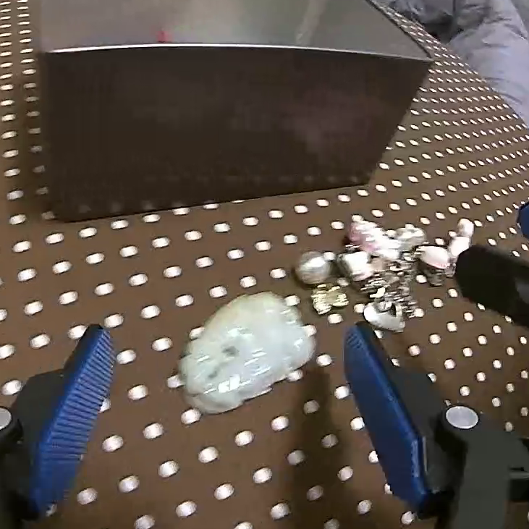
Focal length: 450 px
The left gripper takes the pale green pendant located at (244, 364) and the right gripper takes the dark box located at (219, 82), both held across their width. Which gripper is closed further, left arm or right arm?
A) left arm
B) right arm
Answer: A
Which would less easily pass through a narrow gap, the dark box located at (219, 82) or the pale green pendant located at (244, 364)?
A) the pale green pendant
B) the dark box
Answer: B
